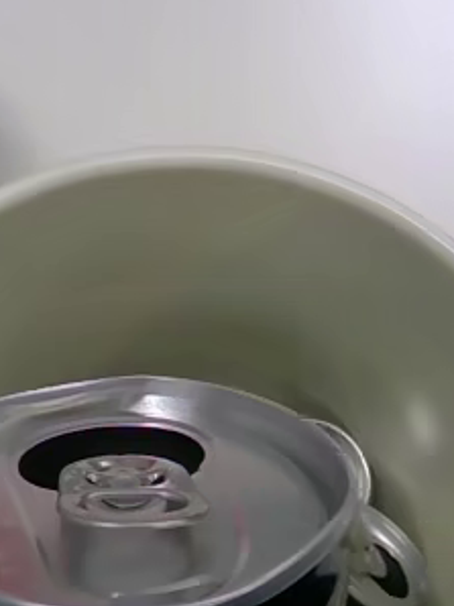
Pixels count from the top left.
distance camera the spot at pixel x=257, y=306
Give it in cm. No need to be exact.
30 cm.
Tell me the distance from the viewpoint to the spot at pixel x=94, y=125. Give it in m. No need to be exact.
0.47 m.
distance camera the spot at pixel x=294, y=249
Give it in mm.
264 mm.
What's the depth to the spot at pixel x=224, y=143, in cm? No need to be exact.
48 cm.
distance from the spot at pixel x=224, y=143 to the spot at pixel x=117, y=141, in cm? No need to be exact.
6 cm.
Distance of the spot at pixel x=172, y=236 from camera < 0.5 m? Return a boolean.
True
